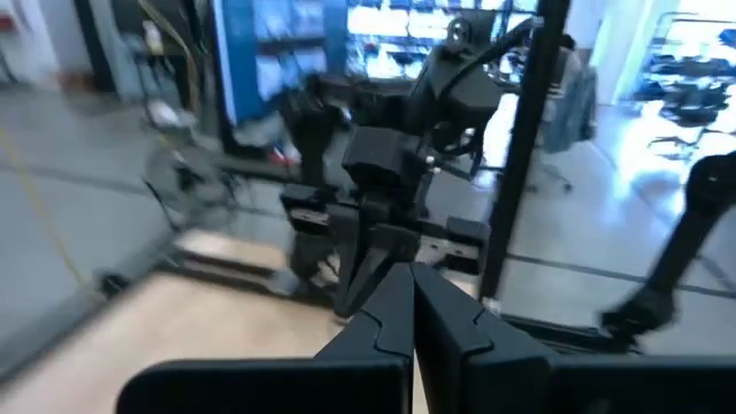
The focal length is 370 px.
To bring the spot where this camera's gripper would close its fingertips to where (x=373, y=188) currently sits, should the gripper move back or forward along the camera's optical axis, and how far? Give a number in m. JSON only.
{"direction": "forward", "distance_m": 0.208}

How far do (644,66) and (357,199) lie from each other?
5666 millimetres

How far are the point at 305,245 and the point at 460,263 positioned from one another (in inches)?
18.83

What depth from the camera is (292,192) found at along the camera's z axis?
33.6cm

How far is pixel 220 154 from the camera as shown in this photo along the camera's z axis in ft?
3.786

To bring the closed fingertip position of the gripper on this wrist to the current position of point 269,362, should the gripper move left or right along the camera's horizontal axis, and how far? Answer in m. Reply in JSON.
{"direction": "left", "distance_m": 0.020}

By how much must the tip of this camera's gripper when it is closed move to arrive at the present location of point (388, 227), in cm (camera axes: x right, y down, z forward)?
(0.3, -0.6, 18.9)

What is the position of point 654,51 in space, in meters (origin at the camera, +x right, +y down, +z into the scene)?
(3.404, -1.913, 4.413)

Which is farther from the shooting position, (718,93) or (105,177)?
(718,93)

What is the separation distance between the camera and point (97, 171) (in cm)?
336.5

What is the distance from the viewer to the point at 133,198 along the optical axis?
298.5 centimetres

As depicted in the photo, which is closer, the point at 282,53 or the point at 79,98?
the point at 282,53

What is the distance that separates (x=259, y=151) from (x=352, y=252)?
906mm

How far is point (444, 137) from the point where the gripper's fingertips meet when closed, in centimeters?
23.5

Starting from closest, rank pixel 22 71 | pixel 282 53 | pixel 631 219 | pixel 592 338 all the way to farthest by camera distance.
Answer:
pixel 592 338 < pixel 282 53 < pixel 631 219 < pixel 22 71

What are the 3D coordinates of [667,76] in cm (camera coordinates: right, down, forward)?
(350.2, -158.5, 434.6)

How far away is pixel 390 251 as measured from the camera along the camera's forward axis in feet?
0.974

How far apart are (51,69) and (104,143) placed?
1716 millimetres

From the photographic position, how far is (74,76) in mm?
4792

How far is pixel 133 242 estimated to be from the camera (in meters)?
2.452

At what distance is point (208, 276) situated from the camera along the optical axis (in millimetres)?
833

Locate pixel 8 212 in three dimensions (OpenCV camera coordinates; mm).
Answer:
(-2598, 11, 2640)

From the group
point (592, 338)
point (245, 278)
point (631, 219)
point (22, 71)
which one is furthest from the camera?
point (22, 71)

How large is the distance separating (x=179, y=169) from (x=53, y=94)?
4.389m

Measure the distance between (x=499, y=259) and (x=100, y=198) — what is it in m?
3.326

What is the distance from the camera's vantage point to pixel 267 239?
8.574 ft

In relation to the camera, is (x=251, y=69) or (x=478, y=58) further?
(x=251, y=69)
